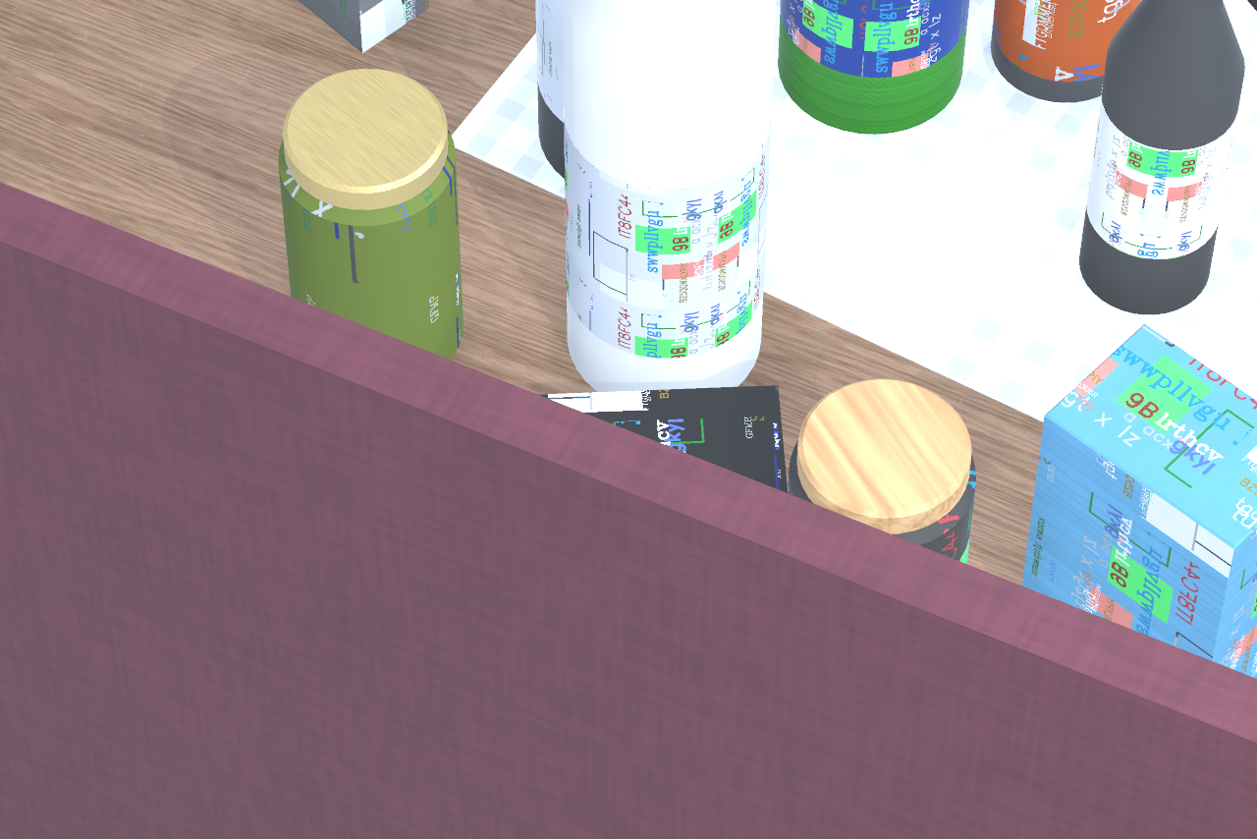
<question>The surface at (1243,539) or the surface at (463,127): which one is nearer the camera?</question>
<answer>The surface at (1243,539).</answer>
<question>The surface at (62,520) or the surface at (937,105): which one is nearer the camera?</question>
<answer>The surface at (62,520).</answer>
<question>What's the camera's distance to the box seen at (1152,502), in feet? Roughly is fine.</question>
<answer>About 6 feet.</answer>
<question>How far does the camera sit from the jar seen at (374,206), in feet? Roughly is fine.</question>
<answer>About 6 feet.</answer>
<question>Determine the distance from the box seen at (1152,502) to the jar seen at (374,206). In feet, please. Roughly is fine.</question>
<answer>About 1 foot.</answer>
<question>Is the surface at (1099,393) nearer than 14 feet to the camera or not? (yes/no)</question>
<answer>Yes.</answer>
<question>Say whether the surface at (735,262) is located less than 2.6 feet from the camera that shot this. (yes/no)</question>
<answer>No.</answer>
